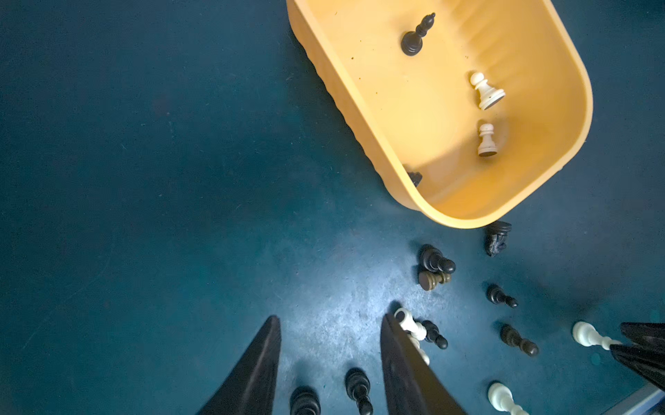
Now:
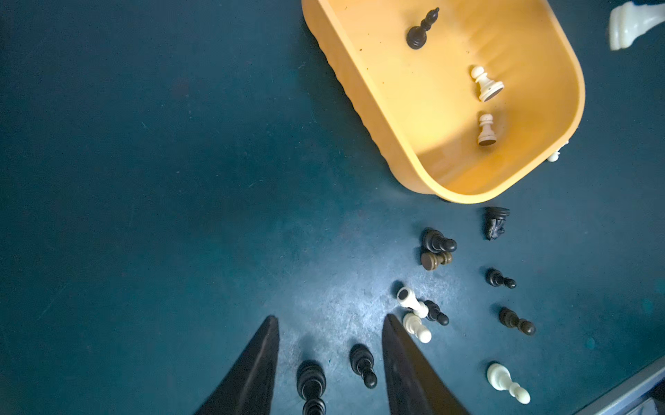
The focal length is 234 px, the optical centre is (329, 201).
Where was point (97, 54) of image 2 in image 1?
[71, 72]
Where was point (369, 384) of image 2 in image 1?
[364, 414]
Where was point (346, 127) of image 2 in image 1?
[338, 142]
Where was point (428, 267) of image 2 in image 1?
[426, 287]
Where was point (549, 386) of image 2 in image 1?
[552, 404]
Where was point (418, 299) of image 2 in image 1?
[415, 320]
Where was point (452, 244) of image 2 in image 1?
[451, 265]
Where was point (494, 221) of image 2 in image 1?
[494, 236]
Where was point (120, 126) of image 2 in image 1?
[97, 148]
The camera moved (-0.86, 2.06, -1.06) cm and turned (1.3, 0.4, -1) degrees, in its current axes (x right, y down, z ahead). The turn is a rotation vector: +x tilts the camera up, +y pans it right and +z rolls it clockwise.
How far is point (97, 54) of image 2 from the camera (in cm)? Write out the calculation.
In image 1: (71, 72)
Lens distortion: small, but non-square pixels can throw off triangulation
Depth ≈ 19.3 cm
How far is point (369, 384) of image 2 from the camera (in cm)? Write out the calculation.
In image 1: (364, 414)
Lens distortion: small, but non-square pixels can throw off triangulation
Depth ≈ 18.2 cm
